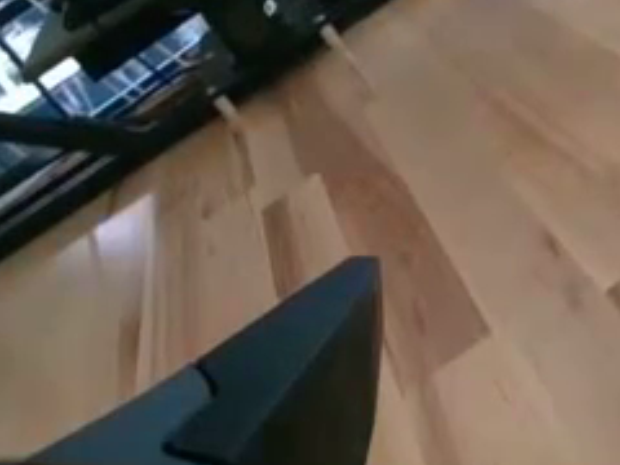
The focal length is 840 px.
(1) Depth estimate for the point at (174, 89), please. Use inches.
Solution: ~31.3 inches.
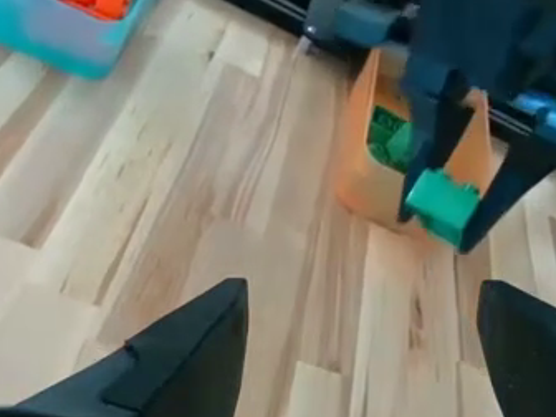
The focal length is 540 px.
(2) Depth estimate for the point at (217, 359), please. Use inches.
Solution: ~3.3 inches.
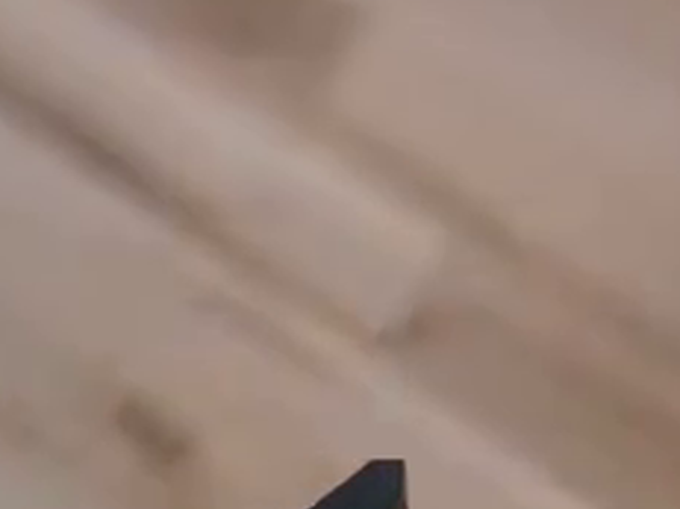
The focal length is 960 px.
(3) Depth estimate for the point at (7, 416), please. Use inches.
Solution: ~13.6 inches.
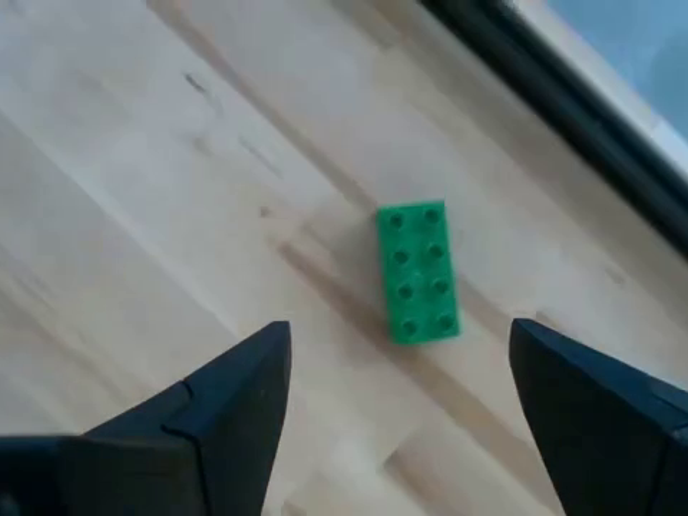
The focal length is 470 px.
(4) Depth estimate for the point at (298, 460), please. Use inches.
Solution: ~9.0 inches.
